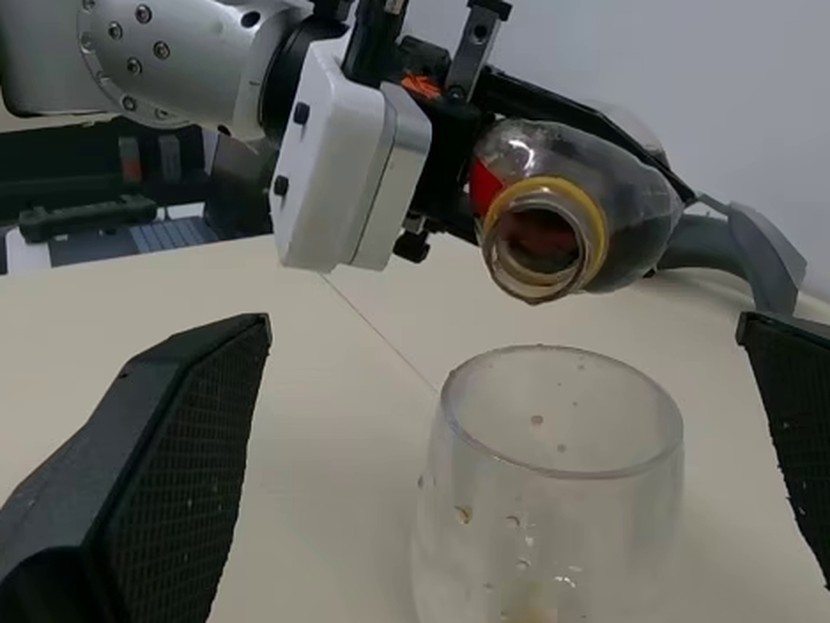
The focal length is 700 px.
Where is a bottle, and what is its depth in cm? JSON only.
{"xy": [576, 216], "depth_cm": 16.5}
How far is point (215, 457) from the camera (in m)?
0.079
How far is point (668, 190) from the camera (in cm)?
19.2
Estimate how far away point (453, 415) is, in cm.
23.6
